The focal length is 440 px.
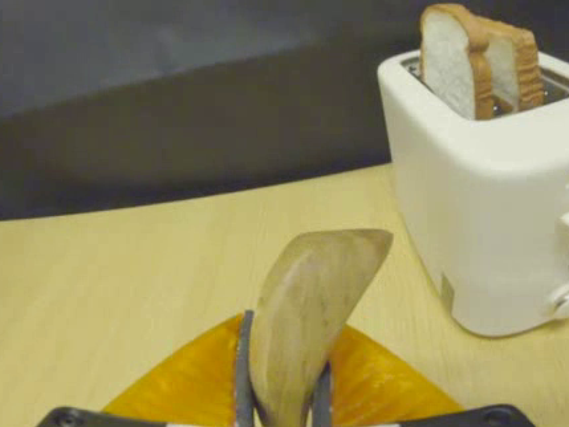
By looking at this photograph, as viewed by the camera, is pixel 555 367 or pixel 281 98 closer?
pixel 555 367

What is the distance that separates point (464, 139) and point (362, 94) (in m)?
0.26

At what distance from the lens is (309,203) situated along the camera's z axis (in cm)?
43.9

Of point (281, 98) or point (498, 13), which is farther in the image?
point (281, 98)

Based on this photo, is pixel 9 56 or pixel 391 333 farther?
pixel 9 56

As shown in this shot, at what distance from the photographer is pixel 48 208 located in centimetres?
60.2

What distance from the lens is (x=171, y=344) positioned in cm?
31.7

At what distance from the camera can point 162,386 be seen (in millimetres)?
96

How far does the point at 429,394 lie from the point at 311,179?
0.40m

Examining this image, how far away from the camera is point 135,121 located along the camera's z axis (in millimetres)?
475

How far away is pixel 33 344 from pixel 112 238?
17.3 centimetres

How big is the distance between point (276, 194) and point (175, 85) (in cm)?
17.1

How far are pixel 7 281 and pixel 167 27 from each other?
0.38 meters

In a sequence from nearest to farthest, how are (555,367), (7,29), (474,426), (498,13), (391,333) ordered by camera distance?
(474,426), (555,367), (391,333), (498,13), (7,29)

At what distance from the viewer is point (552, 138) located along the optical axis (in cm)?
16.2

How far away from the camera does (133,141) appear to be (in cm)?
49.5

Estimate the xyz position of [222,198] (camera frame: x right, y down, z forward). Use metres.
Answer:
(-0.070, -0.020, 0.493)

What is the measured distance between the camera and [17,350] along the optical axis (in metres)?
0.33

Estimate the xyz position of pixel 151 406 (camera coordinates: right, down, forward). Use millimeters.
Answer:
(-29, 51, 87)

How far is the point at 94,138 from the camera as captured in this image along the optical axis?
1.638 ft

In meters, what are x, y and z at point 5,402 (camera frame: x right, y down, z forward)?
(-0.226, 0.190, 0.275)

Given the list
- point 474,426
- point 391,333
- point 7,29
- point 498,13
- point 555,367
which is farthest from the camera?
point 7,29

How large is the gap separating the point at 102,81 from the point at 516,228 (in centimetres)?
44.5
